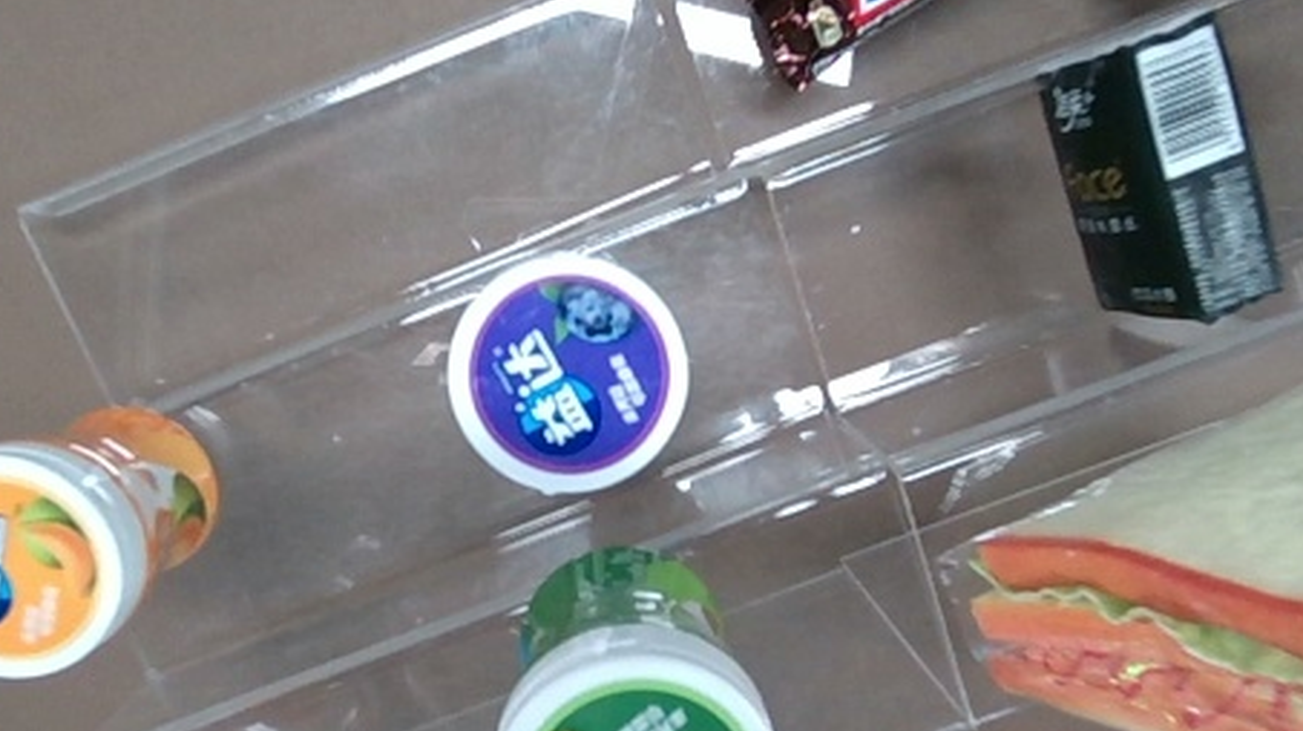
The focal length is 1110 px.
(1) will need to grip the black packet located at (1149, 130), how wide is it
Solution: Something like 4.8 centimeters.
(2) Need to know how long the black packet located at (1149, 130) is before moving on.
Solution: Around 7.2 centimeters, longest side.
(3) From where this photo was taken, how far away is the black packet located at (1149, 130)?
Solution: 27.3 centimeters from the camera.
